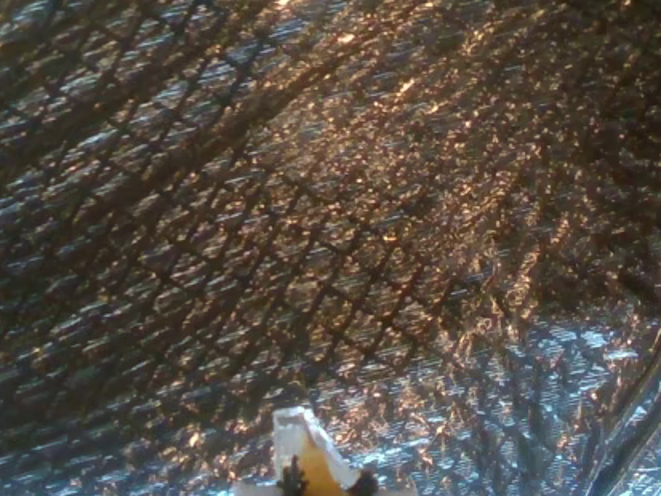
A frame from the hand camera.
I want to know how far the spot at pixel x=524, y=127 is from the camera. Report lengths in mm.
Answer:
It's 248 mm away.
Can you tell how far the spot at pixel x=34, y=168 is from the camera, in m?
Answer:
The depth is 0.241 m.
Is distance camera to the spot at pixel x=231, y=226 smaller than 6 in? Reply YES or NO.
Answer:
NO
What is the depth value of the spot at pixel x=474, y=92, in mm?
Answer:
Roughly 247 mm.
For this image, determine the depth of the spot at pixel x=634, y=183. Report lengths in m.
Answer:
Close to 0.251 m.
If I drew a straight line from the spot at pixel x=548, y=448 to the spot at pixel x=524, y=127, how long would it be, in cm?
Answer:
Roughly 8.7 cm.
